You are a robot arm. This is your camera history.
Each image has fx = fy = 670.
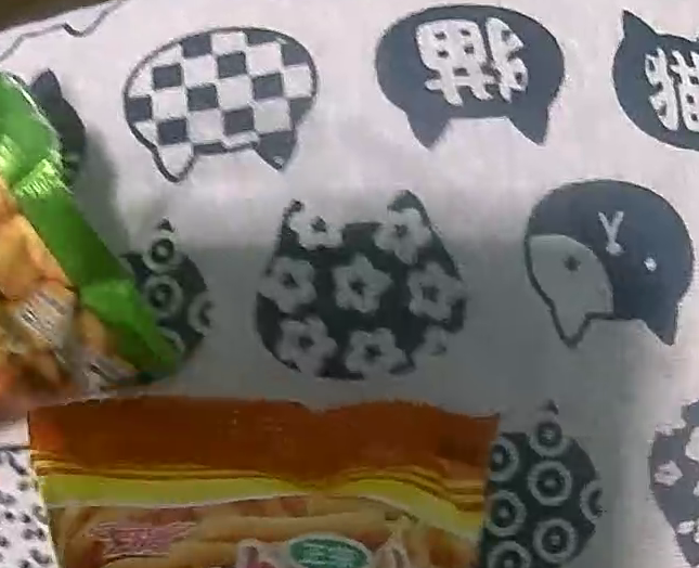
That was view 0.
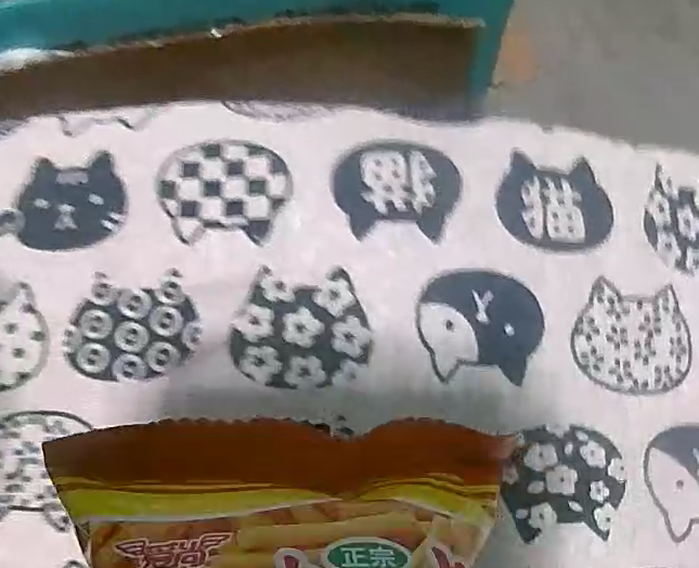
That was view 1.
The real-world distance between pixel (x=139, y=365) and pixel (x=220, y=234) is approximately 4.7 cm.
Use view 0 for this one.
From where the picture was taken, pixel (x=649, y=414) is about 12.5 cm away.
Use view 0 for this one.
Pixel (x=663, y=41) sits 13.6 cm from the camera.
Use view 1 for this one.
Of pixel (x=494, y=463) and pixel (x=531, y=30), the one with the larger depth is pixel (x=531, y=30).
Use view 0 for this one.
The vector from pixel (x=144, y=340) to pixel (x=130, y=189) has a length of 3.5 cm.
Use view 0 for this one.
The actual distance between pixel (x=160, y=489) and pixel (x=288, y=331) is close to 5.0 cm.
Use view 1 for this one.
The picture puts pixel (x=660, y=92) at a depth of 84.1 cm.
